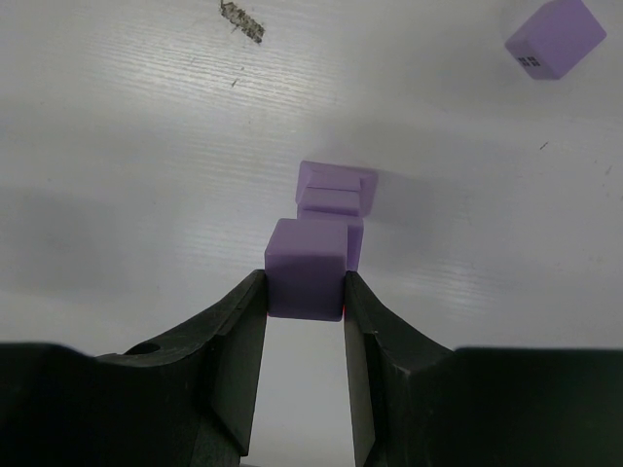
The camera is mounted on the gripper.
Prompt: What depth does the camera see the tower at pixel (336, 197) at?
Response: Roughly 192 millimetres.

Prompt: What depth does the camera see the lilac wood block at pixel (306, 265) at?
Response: Roughly 132 millimetres.

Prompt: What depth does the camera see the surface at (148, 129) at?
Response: Roughly 258 millimetres.

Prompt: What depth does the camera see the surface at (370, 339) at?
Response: Roughly 82 millimetres.

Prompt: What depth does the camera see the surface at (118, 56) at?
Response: Roughly 242 millimetres.

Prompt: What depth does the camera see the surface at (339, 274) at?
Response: Roughly 132 millimetres.

